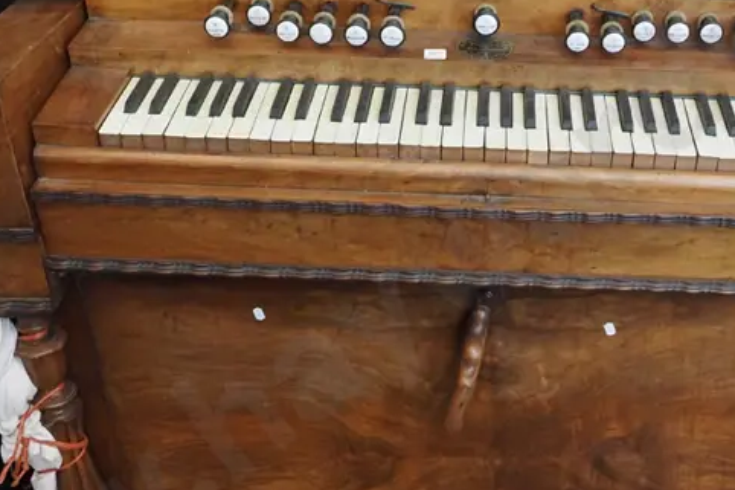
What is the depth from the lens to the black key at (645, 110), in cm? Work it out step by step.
Edge pixels: (642, 91), (651, 134)
Actual span across the line of sight ~ 5.2 cm
Span in the image = sqrt((651 - 642)**2 + (134 - 91)**2) = 44 px
Focal length ~ 1080 px
Distance = focal length * actual span / span in the image = 1080 * 5.2 / 44 = 127.6 cm
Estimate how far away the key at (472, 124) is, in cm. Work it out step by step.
Edge pixels: (476, 88), (471, 160)
Actual span across the line of sight ~ 8.4 cm
Span in the image = sqrt((476 - 471)**2 + (160 - 88)**2) = 72 px
Distance = focal length * actual span / span in the image = 1080 * 8.4 / 72 = 126.0 cm
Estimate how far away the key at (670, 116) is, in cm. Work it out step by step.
Edge pixels: (665, 91), (676, 135)
Actual span across the line of sight ~ 5.3 cm
Span in the image = sqrt((676 - 665)**2 + (135 - 91)**2) = 45 px
Distance = focal length * actual span / span in the image = 1080 * 5.3 / 45 = 127.2 cm
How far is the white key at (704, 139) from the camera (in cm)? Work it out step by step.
Edge pixels: (696, 95), (710, 170)
Actual span across the line of sight ~ 8.9 cm
Span in the image = sqrt((710 - 696)**2 + (170 - 95)**2) = 76 px
Distance = focal length * actual span / span in the image = 1080 * 8.9 / 76 = 126.5 cm
